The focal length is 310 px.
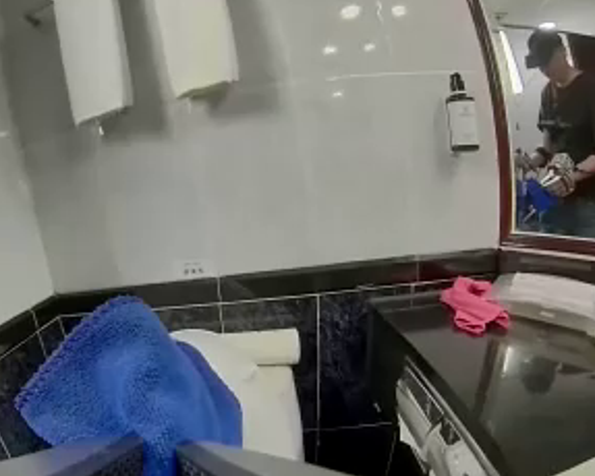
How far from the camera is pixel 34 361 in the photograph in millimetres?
520

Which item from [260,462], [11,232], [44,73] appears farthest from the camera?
[44,73]

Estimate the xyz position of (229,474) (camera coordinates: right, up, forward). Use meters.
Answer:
(-0.014, -0.068, 0.075)

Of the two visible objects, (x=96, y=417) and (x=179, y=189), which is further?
(x=179, y=189)

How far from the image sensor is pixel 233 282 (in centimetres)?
72.0

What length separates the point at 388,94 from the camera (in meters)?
0.713

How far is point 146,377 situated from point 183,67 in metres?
0.613

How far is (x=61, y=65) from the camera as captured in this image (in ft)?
1.880

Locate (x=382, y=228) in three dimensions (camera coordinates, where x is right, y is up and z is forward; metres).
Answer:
(0.191, 0.022, 0.755)

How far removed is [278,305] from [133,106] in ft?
1.877

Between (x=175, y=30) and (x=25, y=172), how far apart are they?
1.677ft

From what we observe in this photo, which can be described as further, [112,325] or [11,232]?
[11,232]

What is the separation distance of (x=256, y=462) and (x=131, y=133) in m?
0.722

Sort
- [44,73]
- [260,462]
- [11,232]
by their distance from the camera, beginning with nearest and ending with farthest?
[260,462]
[11,232]
[44,73]

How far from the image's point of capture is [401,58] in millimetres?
706

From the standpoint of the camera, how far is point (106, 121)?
24.28 inches

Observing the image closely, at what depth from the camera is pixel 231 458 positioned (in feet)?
0.281

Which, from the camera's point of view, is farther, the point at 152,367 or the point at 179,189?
the point at 179,189

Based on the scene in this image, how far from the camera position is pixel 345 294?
2.514 feet

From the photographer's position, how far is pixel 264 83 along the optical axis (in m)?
0.667

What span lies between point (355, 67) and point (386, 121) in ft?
0.431

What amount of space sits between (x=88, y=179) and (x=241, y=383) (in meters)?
0.580

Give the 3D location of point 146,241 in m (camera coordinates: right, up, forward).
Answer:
(-0.345, -0.002, 0.673)
